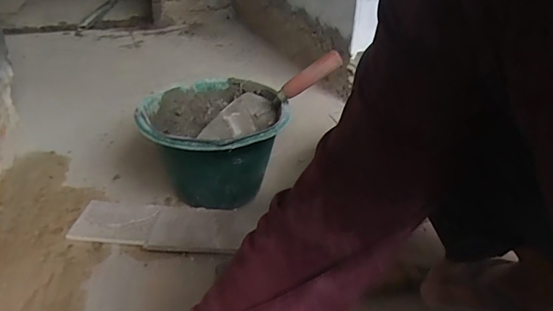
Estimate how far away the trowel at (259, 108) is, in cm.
79.8
